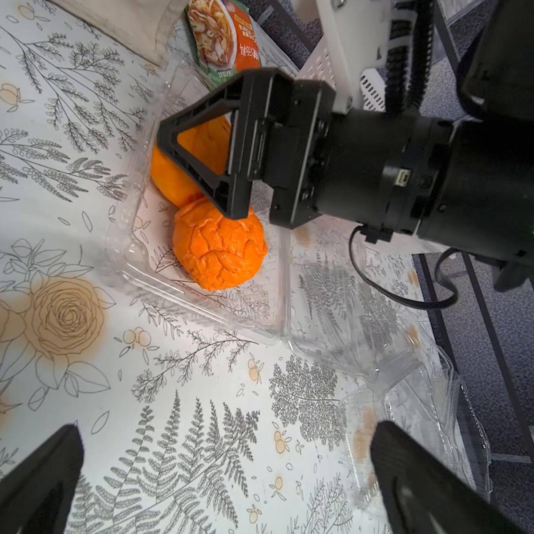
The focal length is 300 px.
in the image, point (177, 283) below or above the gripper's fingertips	Above
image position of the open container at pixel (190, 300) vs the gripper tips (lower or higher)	Higher
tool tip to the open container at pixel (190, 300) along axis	13 centimeters
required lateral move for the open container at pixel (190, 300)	Left
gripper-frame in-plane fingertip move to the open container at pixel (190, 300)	Left by 3 centimeters, then down by 4 centimeters
